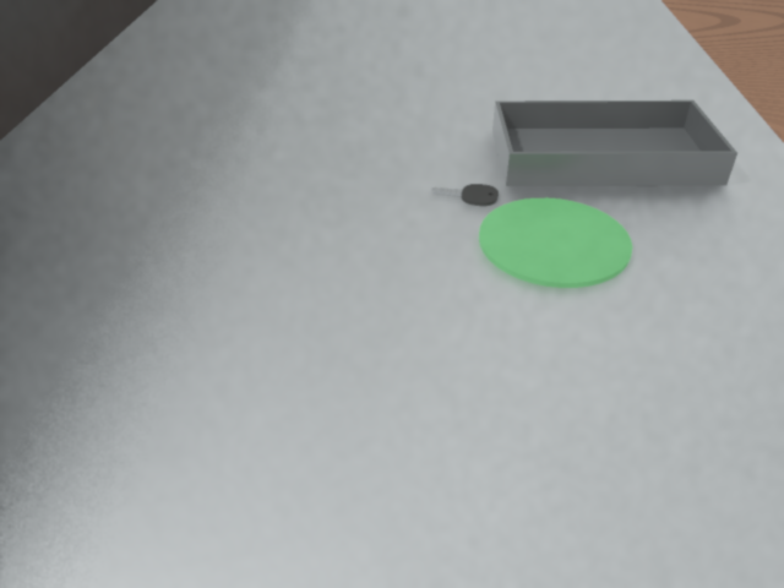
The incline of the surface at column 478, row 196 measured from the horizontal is 2 deg.
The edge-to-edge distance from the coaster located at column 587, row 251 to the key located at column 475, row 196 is 0.01 meters.
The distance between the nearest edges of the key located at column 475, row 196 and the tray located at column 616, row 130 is 0.01 meters.
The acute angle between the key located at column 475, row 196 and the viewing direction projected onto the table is 76 deg.
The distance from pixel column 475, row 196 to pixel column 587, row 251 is 0.10 meters.
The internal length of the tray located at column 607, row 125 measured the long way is 0.16 meters.
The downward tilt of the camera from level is 39 deg.
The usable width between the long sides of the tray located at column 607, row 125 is 0.09 meters.
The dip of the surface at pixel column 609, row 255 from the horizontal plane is 0 deg.
